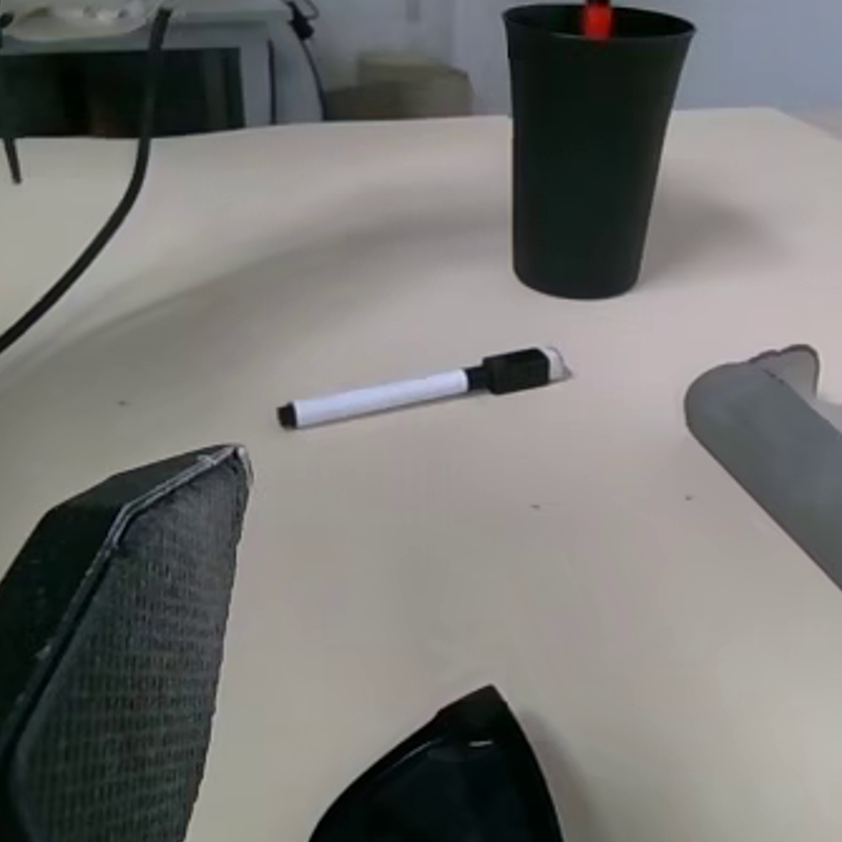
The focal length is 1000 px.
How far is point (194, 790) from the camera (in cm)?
8.3
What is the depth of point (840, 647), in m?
0.27
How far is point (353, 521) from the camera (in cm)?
30.7
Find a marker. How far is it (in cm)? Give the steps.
Location: (539, 368)
Edges: (280, 420), (563, 363)
Span in pixels = sqrt((563 - 280)**2 + (420 - 363)**2) = 289 px
Actual span ~ 11.0 cm
Distance from the camera = focal length * actual span / span in pixels = 1000 * 11.0 / 289 = 38.1 cm
